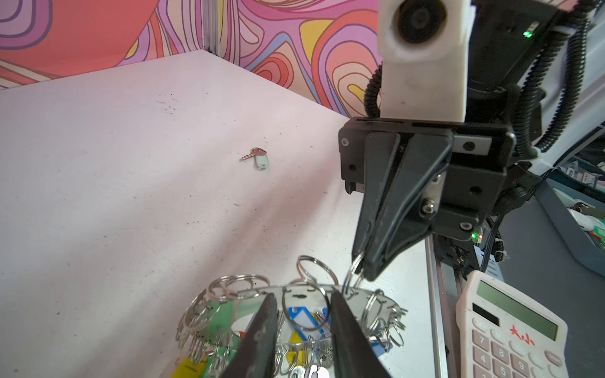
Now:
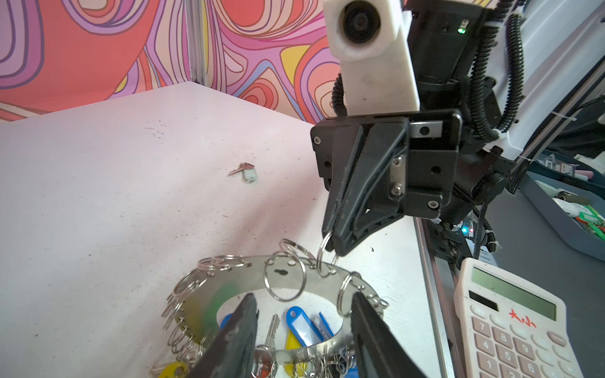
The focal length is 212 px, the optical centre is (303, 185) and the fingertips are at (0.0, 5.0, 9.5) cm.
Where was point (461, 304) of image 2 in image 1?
[463, 316]
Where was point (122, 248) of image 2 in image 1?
[135, 231]
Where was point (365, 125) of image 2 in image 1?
[403, 134]
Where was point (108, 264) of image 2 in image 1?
[122, 247]
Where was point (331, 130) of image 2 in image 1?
[362, 134]
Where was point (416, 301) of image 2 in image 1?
[418, 306]
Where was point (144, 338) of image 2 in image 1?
[157, 323]
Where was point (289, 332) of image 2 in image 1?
[293, 328]
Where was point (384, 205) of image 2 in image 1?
[413, 222]
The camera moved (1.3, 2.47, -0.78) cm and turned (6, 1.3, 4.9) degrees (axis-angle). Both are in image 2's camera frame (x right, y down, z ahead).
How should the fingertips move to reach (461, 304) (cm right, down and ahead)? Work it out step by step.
In image 1: (463, 316)
Lens distortion: small, but non-square pixels can throw off triangulation
Estimated depth ≈ 25.7 cm
Right of the camera ≈ 19.1 cm
Down from the camera ≈ 13.5 cm
From the fingertips = (right, down, depth) - fingertips = (19.1, 13.5, 25.7) - (0.0, 5.0, 9.5) = (19.1, 8.5, 16.2) cm
Between the fingers? no
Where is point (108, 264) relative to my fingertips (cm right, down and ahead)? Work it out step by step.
In image 1: (122, 247)
Lens distortion: small
Corrected for the turn = (122, 247) rotated by (-6, -1.3, -4.9) degrees = (113, 290)
Disparity in y = 290 - 264 = 26 px
Pixels from centre = 290 - 185 = 105 px
Depth = (focal length · move down - pixels from centre · move ahead) / disparity = (212 · 2.47 - 105 · (-0.78)) / 26 = (523.64 - (-81.9)) / 26 = 605.54 / 26 = 23.3 cm
Right of the camera ≈ -21.5 cm
Down from the camera ≈ 8.2 cm
From the fingertips = (right, down, depth) - fingertips = (-21.5, 8.2, 23.3) - (0.0, 5.0, 9.5) = (-21.5, 3.2, 13.8) cm
Between the fingers? no
